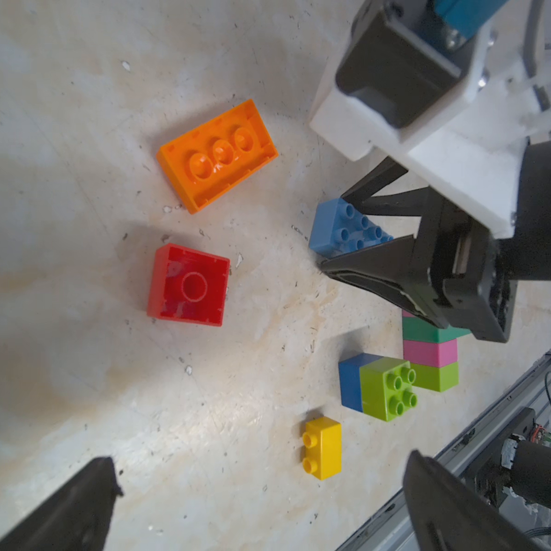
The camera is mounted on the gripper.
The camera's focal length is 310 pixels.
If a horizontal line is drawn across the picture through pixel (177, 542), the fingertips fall above it.
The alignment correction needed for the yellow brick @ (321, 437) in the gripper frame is 43 mm right and 78 mm down.
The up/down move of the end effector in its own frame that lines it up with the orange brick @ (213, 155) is 75 mm up.
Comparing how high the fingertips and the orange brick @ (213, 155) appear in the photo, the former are lower.
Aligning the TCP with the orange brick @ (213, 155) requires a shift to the left.
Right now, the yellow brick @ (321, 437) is 116 mm from the gripper tips.
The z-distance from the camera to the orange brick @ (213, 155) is 156 mm.
